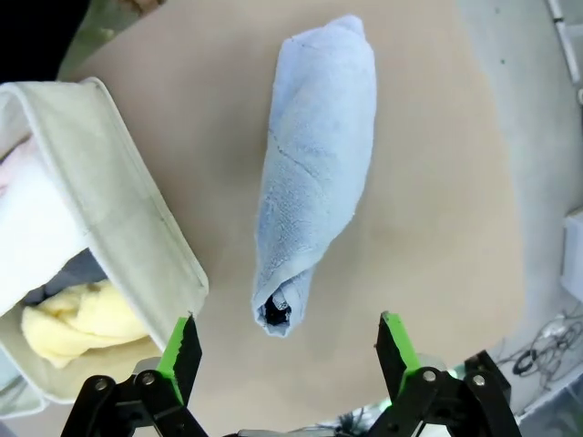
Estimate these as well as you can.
nearer item, the spot at pixel [333, 57] vs the towel at pixel [314, 164] ... the towel at pixel [314, 164]
depth to the spot at pixel [269, 56] ... 28.9cm
the spot at pixel [110, 276] distance from lens ... 20.6cm
